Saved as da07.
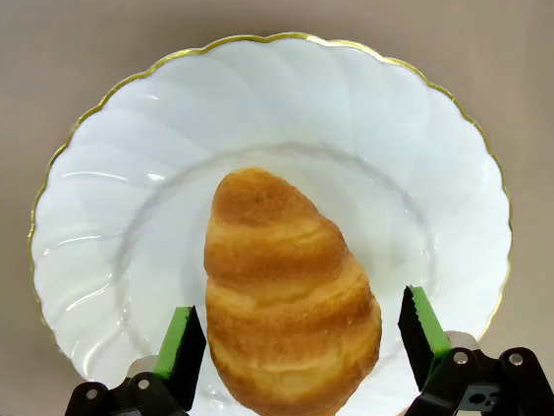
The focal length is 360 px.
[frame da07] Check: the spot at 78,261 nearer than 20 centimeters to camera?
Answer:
yes
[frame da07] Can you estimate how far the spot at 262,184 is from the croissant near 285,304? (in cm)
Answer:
3.9 centimeters
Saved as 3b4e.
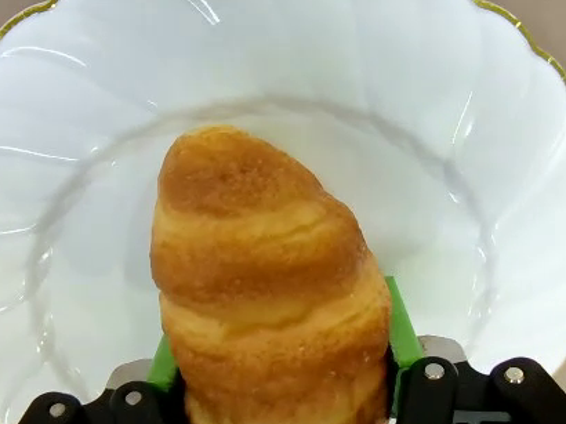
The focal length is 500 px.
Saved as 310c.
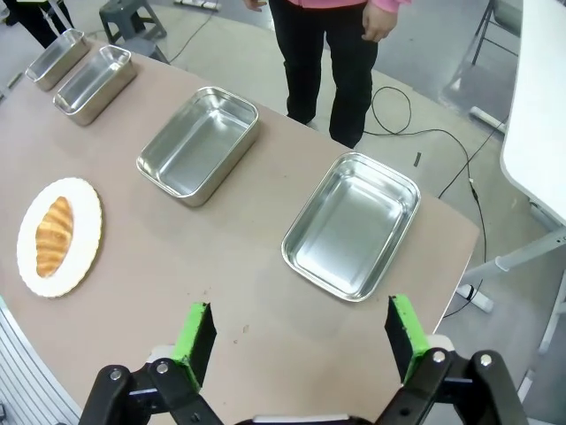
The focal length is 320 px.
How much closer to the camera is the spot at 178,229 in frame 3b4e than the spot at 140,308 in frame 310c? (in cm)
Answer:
32.8 centimeters
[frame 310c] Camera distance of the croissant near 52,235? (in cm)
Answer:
43.7 centimeters
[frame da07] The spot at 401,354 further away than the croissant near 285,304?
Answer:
yes
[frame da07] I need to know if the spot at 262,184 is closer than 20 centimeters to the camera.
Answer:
yes
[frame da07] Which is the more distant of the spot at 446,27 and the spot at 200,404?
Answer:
the spot at 200,404
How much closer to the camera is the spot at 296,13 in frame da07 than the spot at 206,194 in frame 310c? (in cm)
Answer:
34.9 centimeters
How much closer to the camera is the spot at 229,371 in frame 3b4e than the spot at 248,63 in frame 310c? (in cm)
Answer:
167.6 centimeters
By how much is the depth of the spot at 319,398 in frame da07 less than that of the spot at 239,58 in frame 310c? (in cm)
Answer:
168.8 centimeters
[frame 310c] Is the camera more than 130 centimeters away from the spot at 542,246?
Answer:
no
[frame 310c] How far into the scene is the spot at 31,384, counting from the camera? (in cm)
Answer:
50.5 centimeters
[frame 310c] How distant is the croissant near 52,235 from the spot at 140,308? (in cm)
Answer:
20.5 centimeters
